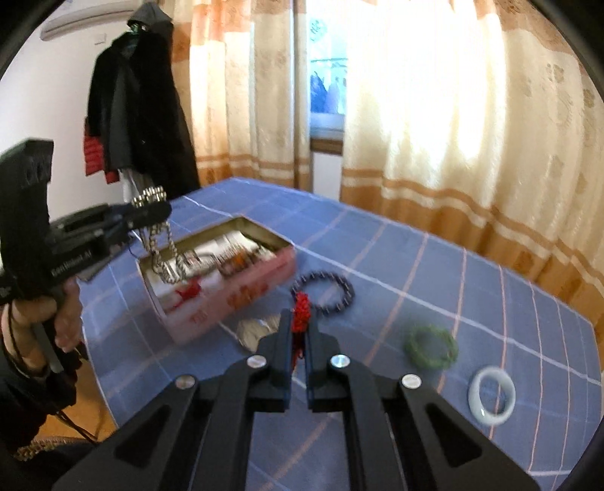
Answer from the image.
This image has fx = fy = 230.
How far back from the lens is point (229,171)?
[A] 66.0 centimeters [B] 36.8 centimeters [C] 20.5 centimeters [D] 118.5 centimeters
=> [D]
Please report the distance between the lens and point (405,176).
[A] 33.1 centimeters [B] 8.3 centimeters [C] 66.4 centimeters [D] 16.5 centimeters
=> [C]
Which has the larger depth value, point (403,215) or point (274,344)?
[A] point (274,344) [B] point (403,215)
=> [B]
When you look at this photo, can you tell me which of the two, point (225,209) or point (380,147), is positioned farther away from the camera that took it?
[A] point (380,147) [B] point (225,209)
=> [A]
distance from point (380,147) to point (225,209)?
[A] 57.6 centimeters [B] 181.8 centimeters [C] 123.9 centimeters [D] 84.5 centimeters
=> [A]
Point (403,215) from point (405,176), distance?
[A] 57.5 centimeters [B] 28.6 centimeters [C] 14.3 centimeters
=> [C]
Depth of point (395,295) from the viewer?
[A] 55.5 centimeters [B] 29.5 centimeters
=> [B]
